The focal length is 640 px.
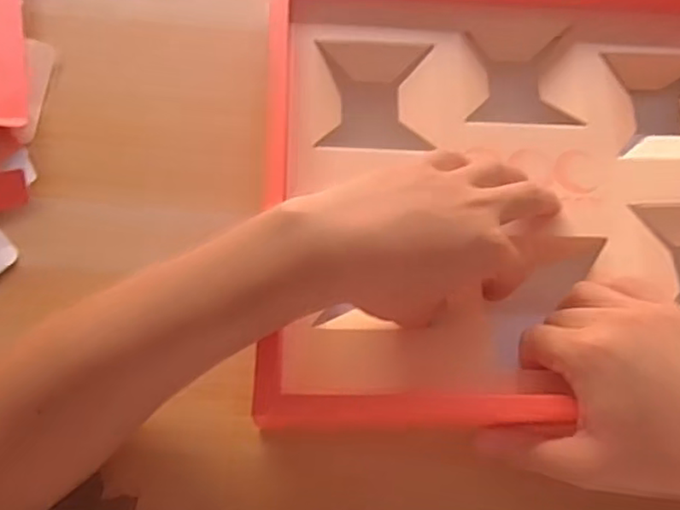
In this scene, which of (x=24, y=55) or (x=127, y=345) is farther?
(x=24, y=55)

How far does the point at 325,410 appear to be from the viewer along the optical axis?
0.40 m

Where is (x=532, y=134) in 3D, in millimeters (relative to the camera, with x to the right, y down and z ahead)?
(132, -84, 442)

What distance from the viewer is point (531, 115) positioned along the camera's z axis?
45.4 cm

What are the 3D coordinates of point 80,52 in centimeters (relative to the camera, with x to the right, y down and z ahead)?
(-20.0, -15.6, 47.9)

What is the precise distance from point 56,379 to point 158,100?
23.7 cm

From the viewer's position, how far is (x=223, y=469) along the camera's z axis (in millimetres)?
380

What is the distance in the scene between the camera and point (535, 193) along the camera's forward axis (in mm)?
380

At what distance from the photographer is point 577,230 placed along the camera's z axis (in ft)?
1.37

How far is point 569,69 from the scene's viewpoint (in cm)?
46.7

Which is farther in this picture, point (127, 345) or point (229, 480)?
point (229, 480)

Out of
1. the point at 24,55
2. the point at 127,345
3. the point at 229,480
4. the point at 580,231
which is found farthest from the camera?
the point at 24,55

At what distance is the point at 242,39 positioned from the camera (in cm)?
48.9

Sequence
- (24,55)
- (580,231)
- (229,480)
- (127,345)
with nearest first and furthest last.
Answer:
(127,345), (229,480), (580,231), (24,55)

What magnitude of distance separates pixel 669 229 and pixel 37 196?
426 mm

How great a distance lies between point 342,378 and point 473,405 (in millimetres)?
76

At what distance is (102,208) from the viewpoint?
0.44 metres

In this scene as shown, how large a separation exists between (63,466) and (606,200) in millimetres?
364

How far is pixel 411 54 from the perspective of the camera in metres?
0.46

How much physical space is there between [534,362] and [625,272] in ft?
0.29

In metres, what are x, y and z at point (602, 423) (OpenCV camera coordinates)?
(0.130, 0.083, 0.325)

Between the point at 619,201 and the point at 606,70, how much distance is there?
0.11m
